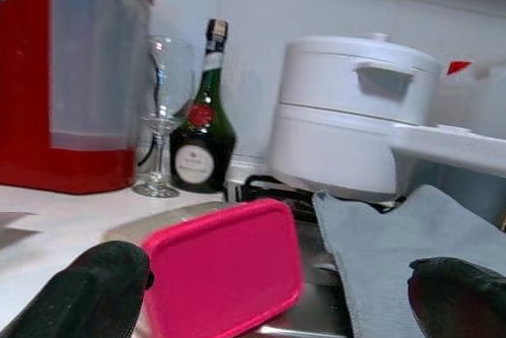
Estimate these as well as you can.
**What's the grasp width for the white pot at pixel x=374, y=77 (mm)? Return JSON.**
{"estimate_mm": 77}

**In the real world, how long is the white pot at pixel x=374, y=77 (mm)? Return JSON.**
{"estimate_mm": 178}

**distance from camera to the grey cloth (mm)? Return JSON.**
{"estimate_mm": 294}

**Who's closer to the camera, the pink-lidded container at pixel x=225, y=266 or the dark bottle? Return JSON.**
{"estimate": "pink-lidded container"}

**What depth would a depth sensor at the camera report for the red coffee machine (mm)? Return JSON.**
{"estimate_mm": 451}

